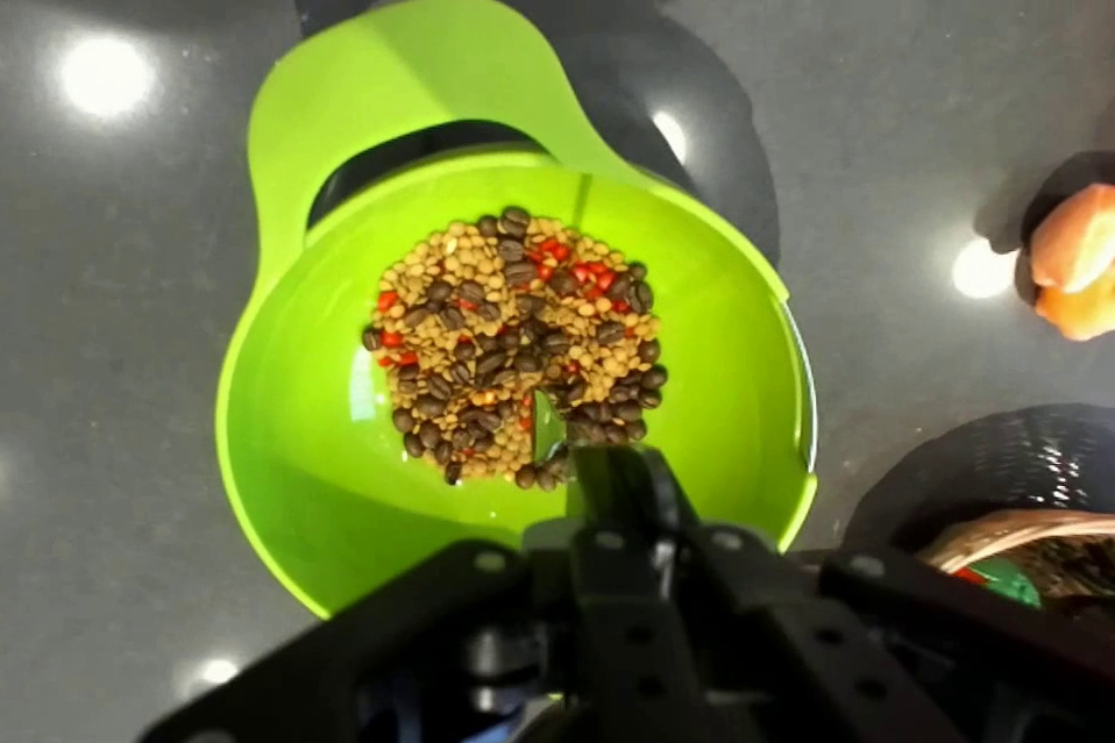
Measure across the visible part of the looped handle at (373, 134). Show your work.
True size ≈ 8.6 cm
Edge pixels: (250, 172), (564, 76)
Size in pixels = √((564 − 250)² + (172 − 76)²) = 328 px
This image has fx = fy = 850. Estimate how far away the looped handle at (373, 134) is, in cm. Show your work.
Distance from the camera = focal length × true size / size in pixels = 850 × 8.6 / 328 = 22.3 cm
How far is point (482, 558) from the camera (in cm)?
11.9
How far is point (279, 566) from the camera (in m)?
0.29
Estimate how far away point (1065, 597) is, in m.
0.35
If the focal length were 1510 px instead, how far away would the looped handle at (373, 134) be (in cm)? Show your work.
Distance from the camera = focal length × true size / size in pixels = 1510 × 8.6 / 328 = 39.6 cm
